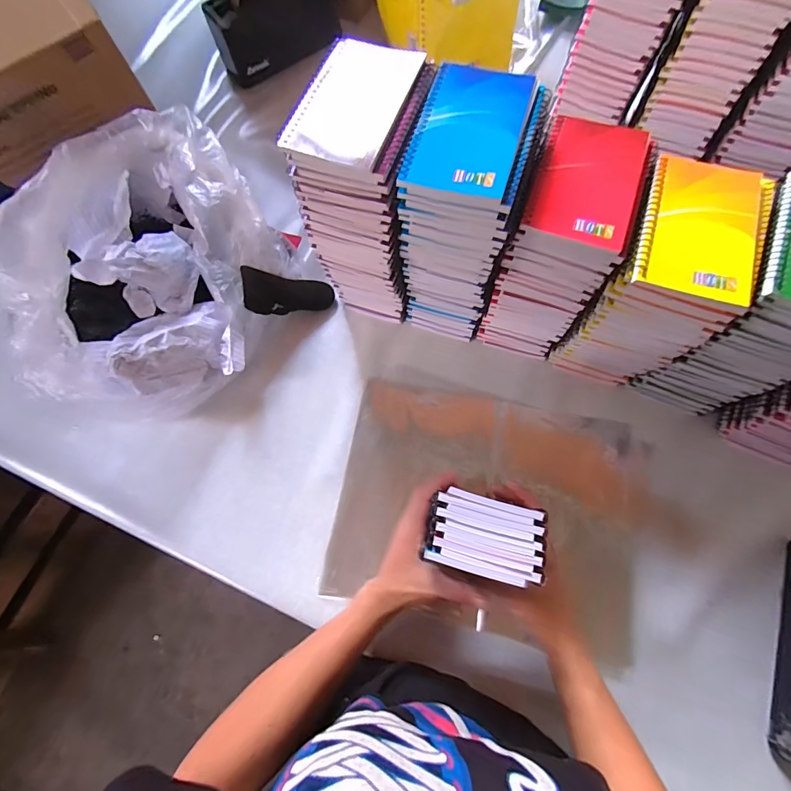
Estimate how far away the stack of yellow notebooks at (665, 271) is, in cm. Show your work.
Edge pixels: (736, 168), (619, 383)
True size ≈ 25.5 cm
Size in the image = √((736 − 619)² + (383 − 168)²) = 245 px
Focal length ≈ 400 px
Distance from the camera = focal length × true size / size in the image = 400 × 25.5 / 245 = 41.6 cm
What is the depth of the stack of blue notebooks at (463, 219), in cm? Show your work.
Edge pixels: (499, 71), (414, 326)
True size ≈ 29.0 cm
Size in the image = √((499 − 414)² + (326 − 71)²) = 269 px
Distance from the camera = focal length × true size / size in the image = 400 × 29.0 / 269 = 43.1 cm
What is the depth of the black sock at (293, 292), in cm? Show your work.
Edge pixels: (242, 286), (333, 304)
True size ≈ 12.1 cm
Size in the image = √((333 − 242)² + (304 − 286)²) = 93 px
Distance from the camera = focal length × true size / size in the image = 400 × 12.1 / 93 = 52.0 cm
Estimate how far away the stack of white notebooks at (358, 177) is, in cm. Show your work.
Edge pixels: (381, 45), (348, 307)
True size ≈ 29.4 cm
Size in the image = √((381 − 348)² + (307 − 45)²) = 264 px
Distance from the camera = focal length × true size / size in the image = 400 × 29.4 / 264 = 44.5 cm
